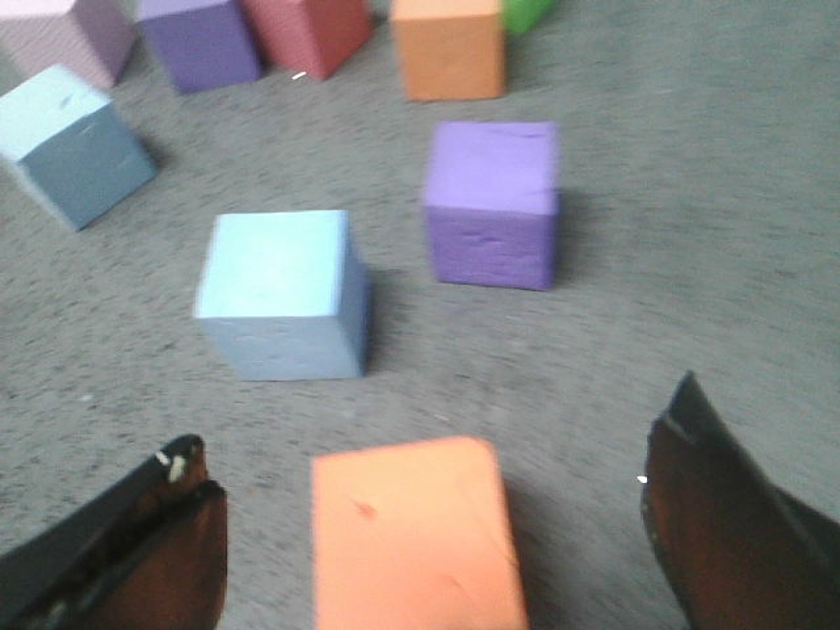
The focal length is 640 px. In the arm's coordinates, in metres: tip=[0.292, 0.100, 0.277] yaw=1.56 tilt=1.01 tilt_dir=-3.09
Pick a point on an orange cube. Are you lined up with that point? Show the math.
Orange cube: at (415, 551)
Where the gripper would land if lowered vertically: (470, 608)
Offset right in the picture ~ -0.016 m
Offset up in the picture ~ 0.017 m
Picture right, in the arm's axes = (cos(yaw), sin(yaw)) = (cos(1.56), sin(1.56)) = (0.011, 1.000)
Picture up, in the arm's axes = (-sin(yaw), cos(yaw)) = (-1.000, 0.011)
Move = offset right * picture right + offset up * picture up = -0.016 * (0.011, 1.000) + 0.017 * (-1.000, 0.011) = (-0.017, -0.016) m
New position = tip + move = (0.292, 0.100) + (-0.017, -0.016) = (0.275, 0.084) m
Length of the move = sqrt((-0.017)**2 + (-0.016)**2) = 0.023 m
Lined up (within 0.02 m)? 0.023 >= 0.02, so no
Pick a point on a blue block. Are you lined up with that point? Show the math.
Blue block: at (68, 147)
Where the gripper would land if lowered vertically: (470, 608)
Offset right in the picture ~ -0.208 m
Offset up in the picture ~ 0.242 m
Picture right, in the arm's axes = (cos(yaw), sin(yaw)) = (cos(1.56), sin(1.56)) = (0.011, 1.000)
Picture up, in the arm's axes = (-sin(yaw), cos(yaw)) = (-1.000, 0.011)
Move = offset right * picture right + offset up * picture up = -0.208 * (0.011, 1.000) + 0.242 * (-1.000, 0.011) = (-0.244, -0.205) m
New position = tip + move = (0.292, 0.100) + (-0.244, -0.205) = (0.048, -0.105) m
Length of the move = sqrt((-0.244)**2 + (-0.205)**2) = 0.319 m
Lined up (within 0.02 m)? 0.319 >= 0.02, so no
